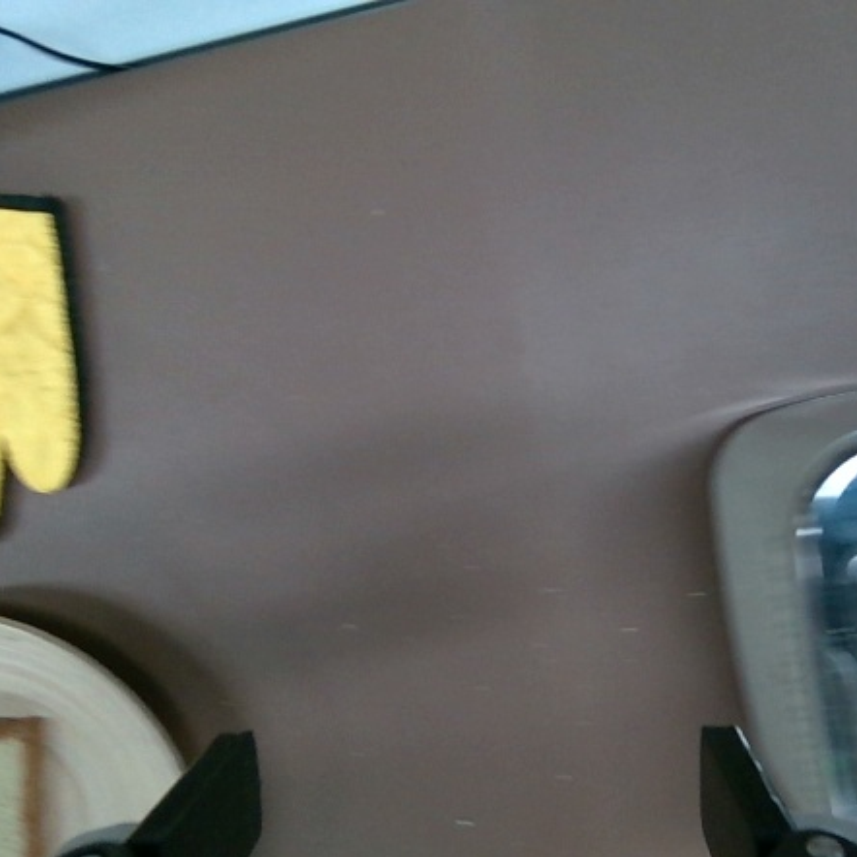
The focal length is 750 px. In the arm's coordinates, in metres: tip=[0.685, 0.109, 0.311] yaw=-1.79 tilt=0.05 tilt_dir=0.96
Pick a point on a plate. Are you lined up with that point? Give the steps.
Plate: at (51, 679)
Where the gripper would land: (533, 514)
Offset right in the picture ≈ -0.303 m
Offset up in the picture ≈ -0.099 m
Picture right, in the arm's axes = (cos(yaw), sin(yaw)) = (cos(-1.79), sin(-1.79)) = (-0.217, -0.976)
Picture up, in the arm's axes = (-sin(yaw), cos(yaw)) = (0.976, -0.217)
Move = offset right * picture right + offset up * picture up = -0.303 * (-0.217, -0.976) + (-0.099) * (0.976, -0.217) = (-0.031, 0.317) m
Target = tip + move = (0.685, 0.109) + (-0.031, 0.317) = (0.654, 0.426) m
Length of the move = sqrt((-0.031)^2 + 0.317^2) = 0.319 m
Lined up (within 0.02 m)? 0.319 >= 0.02, so no
